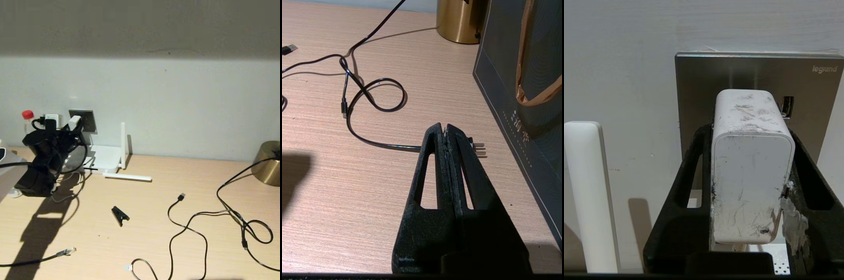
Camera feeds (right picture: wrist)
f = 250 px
Tell me if the white adapter at <750, 171> would slide into a 3 inches opening without touching the sides. Return JSON. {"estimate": true}
Using depth, how far is the grey wall socket at <760, 74> from the white adapter at <750, 171>? Use inches. Return JSON. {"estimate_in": 2.4}
depth from camera for the grey wall socket at <760, 74>
Use inches. Return JSON. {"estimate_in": 5.3}
Please estimate the real-world length of the white adapter at <750, 171>, taking its longest visible dimension. Use inches. Return JSON. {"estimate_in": 2.8}
